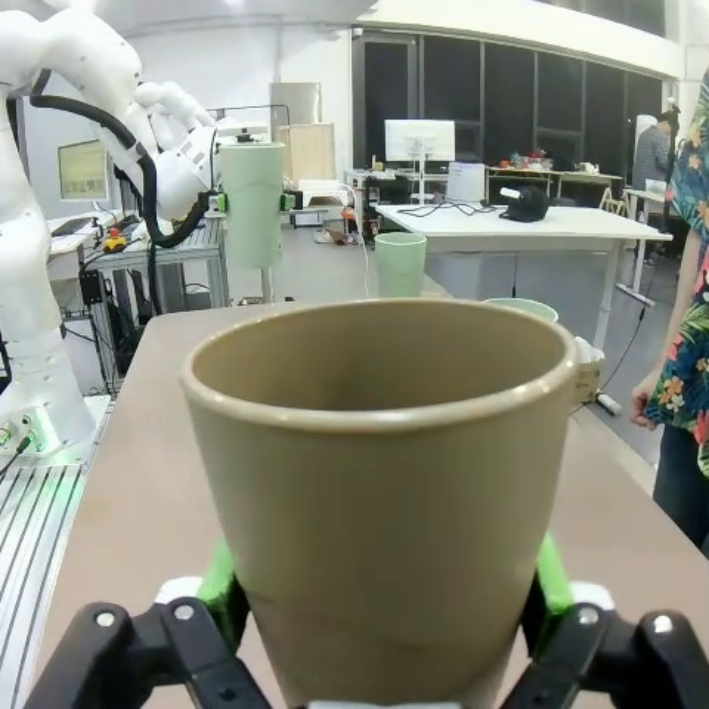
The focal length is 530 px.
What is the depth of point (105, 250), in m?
2.211
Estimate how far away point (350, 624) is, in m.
0.082
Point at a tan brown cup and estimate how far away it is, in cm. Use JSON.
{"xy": [383, 436], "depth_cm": 6.6}
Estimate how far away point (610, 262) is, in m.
2.047
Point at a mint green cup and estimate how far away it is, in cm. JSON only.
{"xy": [399, 250], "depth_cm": 84.4}
